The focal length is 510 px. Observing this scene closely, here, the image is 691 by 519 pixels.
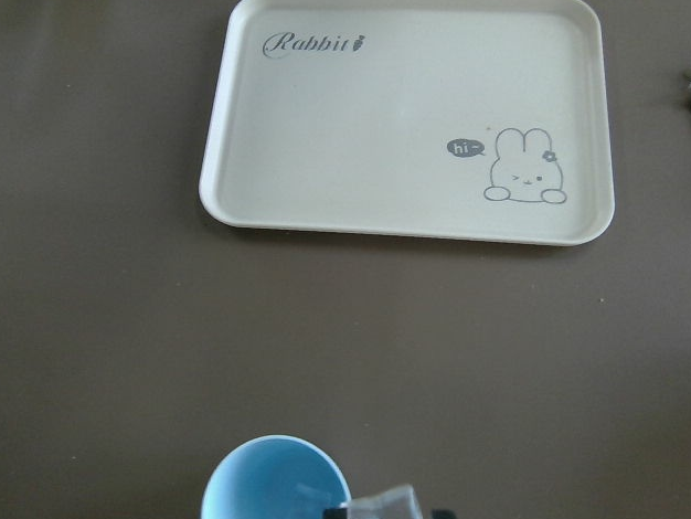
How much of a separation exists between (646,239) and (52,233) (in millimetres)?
452

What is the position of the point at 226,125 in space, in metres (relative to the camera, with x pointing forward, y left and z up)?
(0.420, 0.098, 0.110)

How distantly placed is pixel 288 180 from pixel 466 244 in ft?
0.478

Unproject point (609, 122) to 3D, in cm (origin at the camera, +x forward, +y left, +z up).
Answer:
(39.8, -20.6, 10.7)

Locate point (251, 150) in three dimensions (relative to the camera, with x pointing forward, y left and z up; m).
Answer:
(0.413, 0.076, 0.088)

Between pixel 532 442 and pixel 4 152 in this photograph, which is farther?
pixel 4 152

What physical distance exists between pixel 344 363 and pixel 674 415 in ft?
0.716

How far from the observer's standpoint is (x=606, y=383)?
13.40 inches

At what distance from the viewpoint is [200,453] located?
34.6 centimetres

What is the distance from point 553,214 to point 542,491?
19.0 cm

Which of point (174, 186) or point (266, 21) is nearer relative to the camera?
point (174, 186)

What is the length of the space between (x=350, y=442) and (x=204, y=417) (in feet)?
0.335

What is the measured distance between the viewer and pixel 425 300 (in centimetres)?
36.6

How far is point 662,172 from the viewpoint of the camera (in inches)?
15.04

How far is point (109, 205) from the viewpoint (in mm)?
409

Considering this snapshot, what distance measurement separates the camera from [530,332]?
0.354 m

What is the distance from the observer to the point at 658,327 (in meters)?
0.349

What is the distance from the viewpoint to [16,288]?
393 mm

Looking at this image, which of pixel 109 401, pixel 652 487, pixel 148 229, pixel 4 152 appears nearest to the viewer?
pixel 652 487

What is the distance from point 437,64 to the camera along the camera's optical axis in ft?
1.391

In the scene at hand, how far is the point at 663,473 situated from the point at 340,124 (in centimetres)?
33.3

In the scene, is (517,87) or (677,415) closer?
(677,415)

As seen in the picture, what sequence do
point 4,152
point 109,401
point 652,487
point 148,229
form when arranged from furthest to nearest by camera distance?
point 4,152, point 148,229, point 109,401, point 652,487
